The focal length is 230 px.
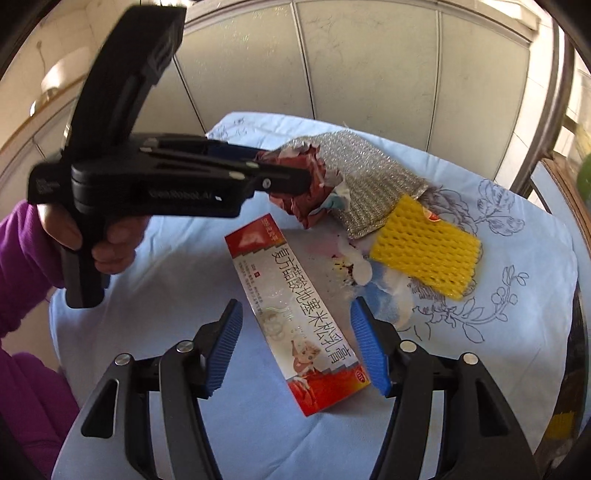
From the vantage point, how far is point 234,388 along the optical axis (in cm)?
12.5

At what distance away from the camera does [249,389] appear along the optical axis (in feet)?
0.405

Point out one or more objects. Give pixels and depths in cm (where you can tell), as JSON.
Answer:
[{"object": "yellow foam net", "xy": [425, 246]}, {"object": "silver scouring cloth", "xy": [358, 181], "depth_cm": 18.9}]

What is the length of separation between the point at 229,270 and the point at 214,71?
67.3cm

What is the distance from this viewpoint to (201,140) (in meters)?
0.151

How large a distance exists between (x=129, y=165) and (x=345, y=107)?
2.266 ft

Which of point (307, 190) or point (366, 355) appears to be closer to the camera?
point (366, 355)

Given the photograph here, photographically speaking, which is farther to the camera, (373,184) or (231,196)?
(373,184)

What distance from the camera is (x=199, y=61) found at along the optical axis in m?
0.478

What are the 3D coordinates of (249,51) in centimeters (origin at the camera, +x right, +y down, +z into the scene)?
(-13.2, -54.6, 46.3)

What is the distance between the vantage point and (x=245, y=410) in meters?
0.116

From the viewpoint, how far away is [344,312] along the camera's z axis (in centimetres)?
14.5

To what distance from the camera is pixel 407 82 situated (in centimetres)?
48.1

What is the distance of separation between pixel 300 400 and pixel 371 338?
0.052 metres

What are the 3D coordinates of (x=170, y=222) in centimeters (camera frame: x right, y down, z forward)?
(-13.8, -2.4, 22.3)

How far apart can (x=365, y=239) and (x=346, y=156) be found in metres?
0.089

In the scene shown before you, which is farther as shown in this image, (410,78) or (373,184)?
(410,78)

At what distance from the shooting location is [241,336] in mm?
145
